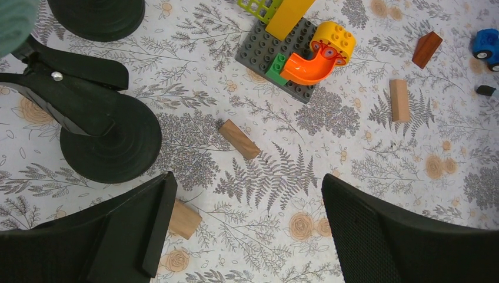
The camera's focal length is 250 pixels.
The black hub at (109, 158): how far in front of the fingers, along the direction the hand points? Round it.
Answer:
Approximately 4 inches.
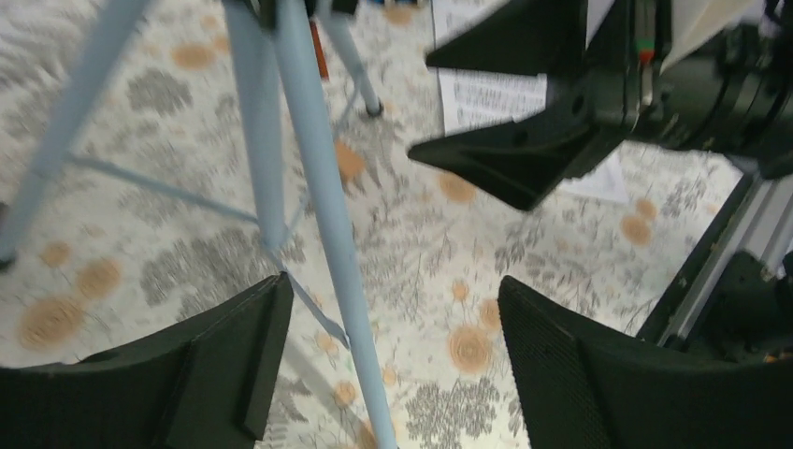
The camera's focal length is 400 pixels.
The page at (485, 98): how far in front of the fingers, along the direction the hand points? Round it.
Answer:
Approximately 14 inches.
